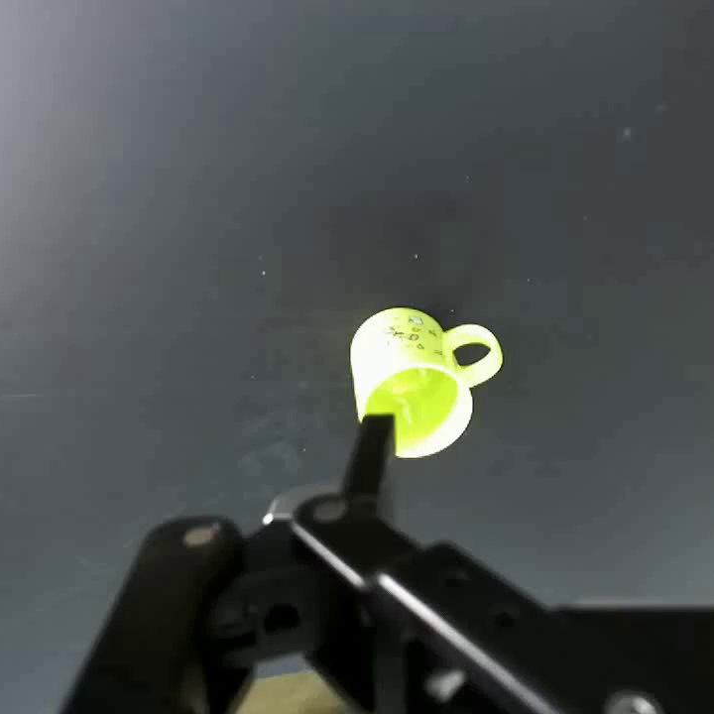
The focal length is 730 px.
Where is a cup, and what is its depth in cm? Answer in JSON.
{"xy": [410, 398], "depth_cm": 60.7}
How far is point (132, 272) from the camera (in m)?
0.551
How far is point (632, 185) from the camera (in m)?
0.600
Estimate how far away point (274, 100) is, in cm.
51.0
